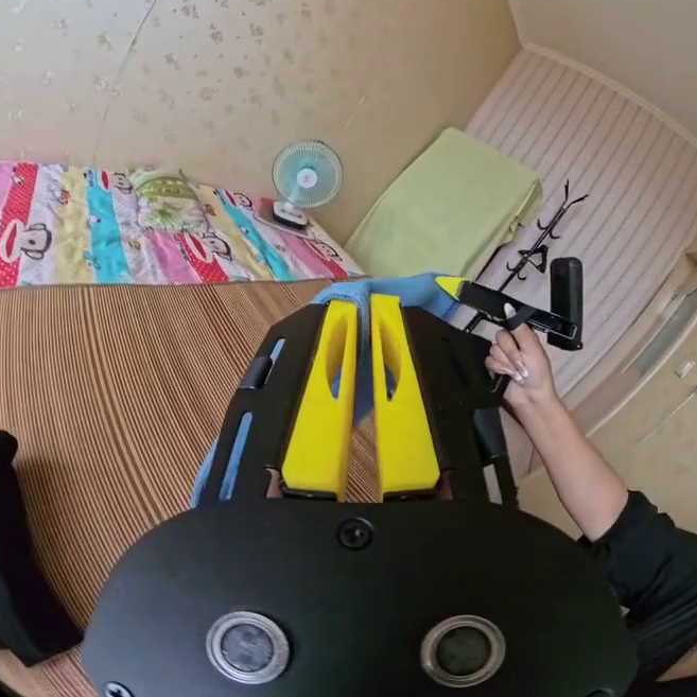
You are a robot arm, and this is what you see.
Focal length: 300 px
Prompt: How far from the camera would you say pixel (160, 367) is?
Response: about 60 centimetres

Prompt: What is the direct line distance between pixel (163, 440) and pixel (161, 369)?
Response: about 17 centimetres

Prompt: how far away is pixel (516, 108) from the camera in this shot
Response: about 175 centimetres

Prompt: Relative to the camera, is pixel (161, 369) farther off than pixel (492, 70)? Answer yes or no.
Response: no

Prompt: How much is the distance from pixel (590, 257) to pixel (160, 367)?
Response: about 268 centimetres

